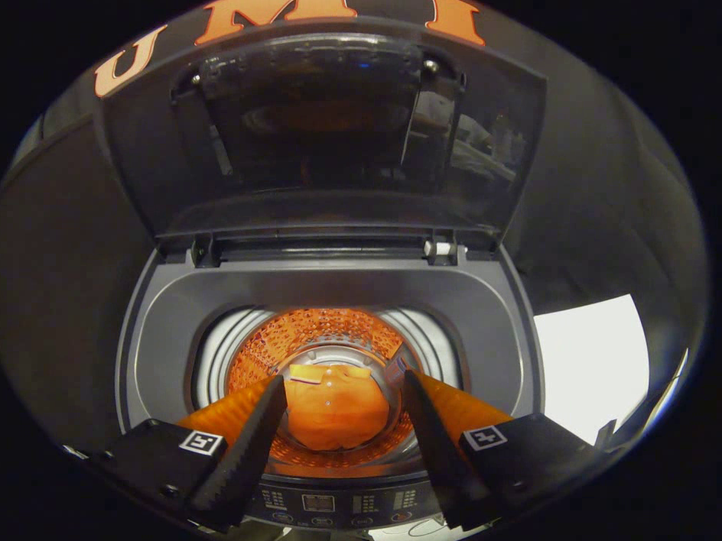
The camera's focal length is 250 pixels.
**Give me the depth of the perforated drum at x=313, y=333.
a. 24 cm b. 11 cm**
a. 24 cm

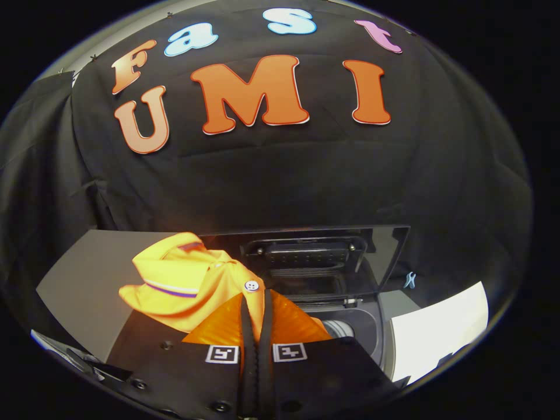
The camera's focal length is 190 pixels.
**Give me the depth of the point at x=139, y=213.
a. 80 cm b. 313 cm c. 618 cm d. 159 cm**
a. 80 cm

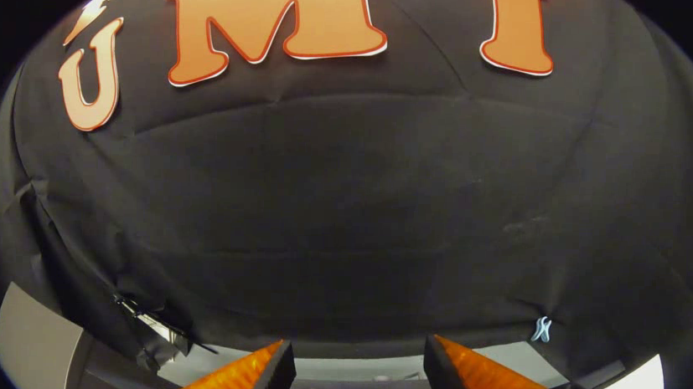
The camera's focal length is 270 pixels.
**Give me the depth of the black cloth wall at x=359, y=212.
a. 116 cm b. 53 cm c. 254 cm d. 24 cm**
b. 53 cm

